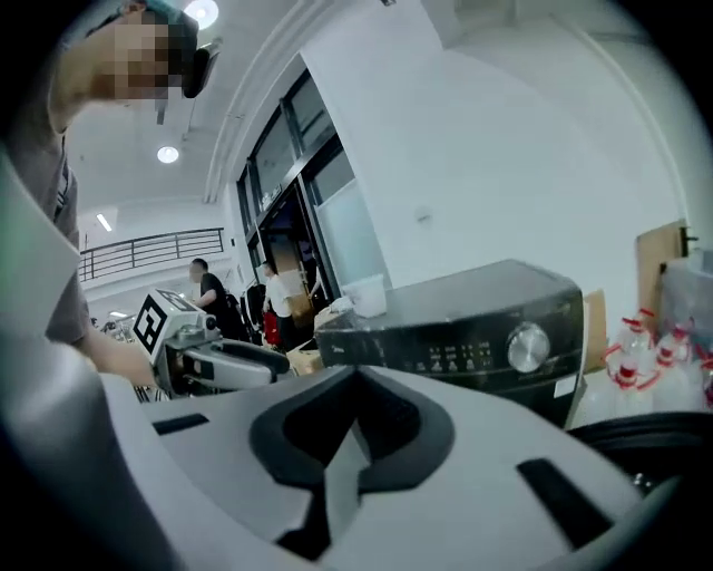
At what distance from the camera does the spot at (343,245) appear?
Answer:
approximately 6.4 ft
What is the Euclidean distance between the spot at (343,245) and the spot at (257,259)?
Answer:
approximately 9.3 ft
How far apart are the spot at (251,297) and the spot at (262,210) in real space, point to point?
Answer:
approximately 5.5 ft
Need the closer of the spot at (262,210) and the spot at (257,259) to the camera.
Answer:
the spot at (262,210)
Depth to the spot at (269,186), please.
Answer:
approximately 9.3 ft
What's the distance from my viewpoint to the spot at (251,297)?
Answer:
approximately 9.1 ft
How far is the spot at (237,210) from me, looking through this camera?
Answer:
approximately 11.7 ft
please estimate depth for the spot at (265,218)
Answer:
approximately 9.2 ft
